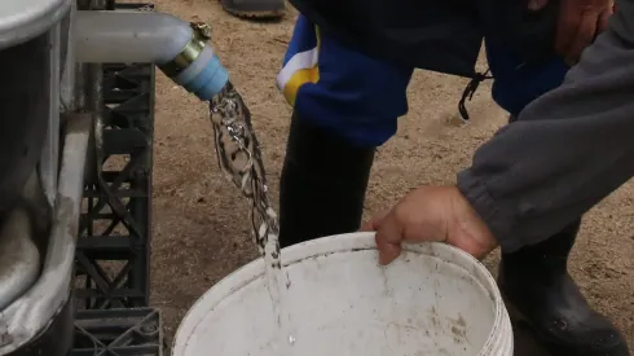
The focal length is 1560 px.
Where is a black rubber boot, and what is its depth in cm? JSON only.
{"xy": [321, 184], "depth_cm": 243.3}
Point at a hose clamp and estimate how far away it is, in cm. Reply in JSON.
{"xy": [189, 49], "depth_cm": 184.0}
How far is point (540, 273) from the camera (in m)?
2.566
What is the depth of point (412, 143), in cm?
318.5
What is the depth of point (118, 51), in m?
1.849
